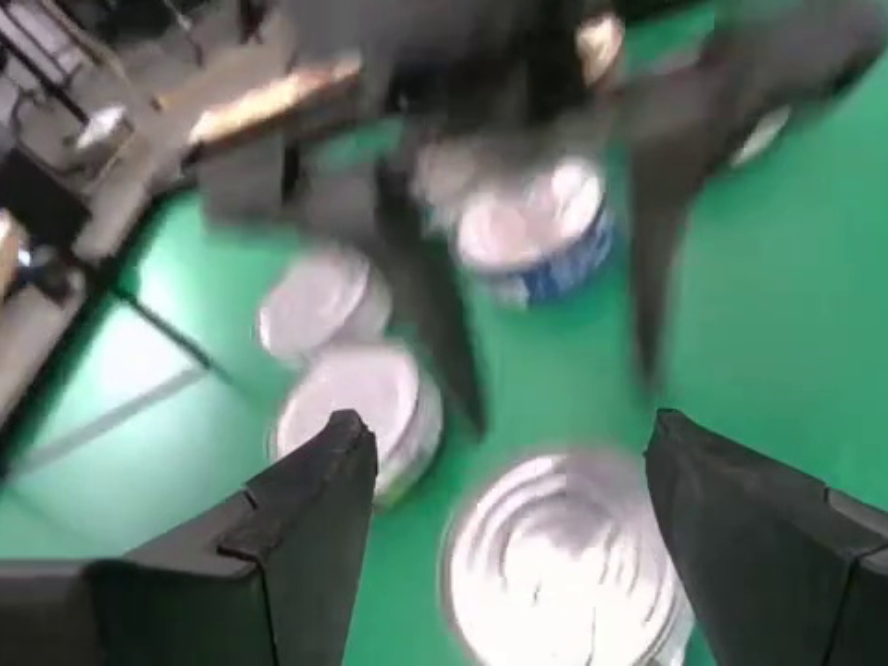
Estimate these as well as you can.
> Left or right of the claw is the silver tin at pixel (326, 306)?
left
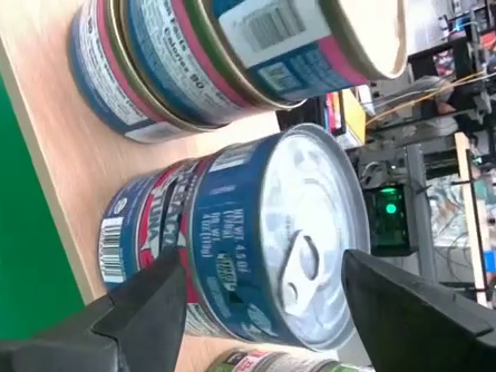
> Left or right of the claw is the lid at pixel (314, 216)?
right
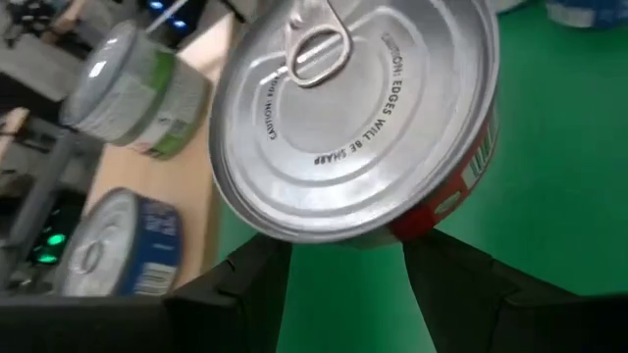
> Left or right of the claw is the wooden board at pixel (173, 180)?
left
